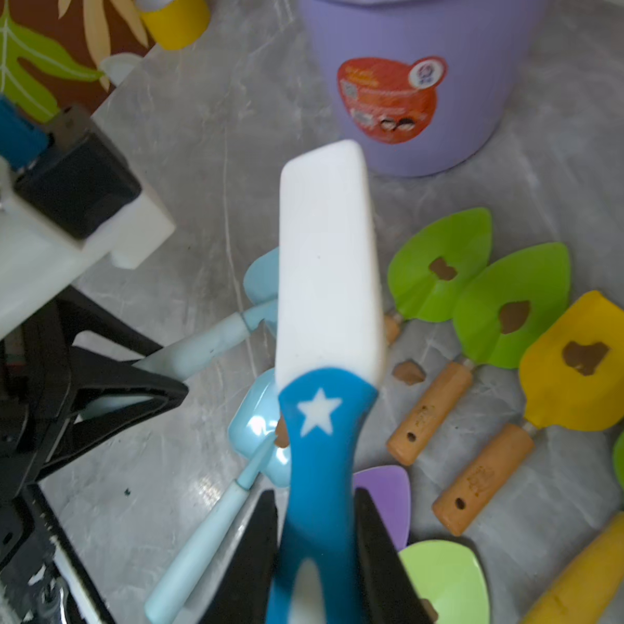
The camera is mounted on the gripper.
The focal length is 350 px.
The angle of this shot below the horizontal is 67 deg.
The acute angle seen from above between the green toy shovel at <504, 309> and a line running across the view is 45 deg.
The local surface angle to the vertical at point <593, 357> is 75 deg.
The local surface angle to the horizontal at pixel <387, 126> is 83 deg.
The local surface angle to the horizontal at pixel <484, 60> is 83 deg.
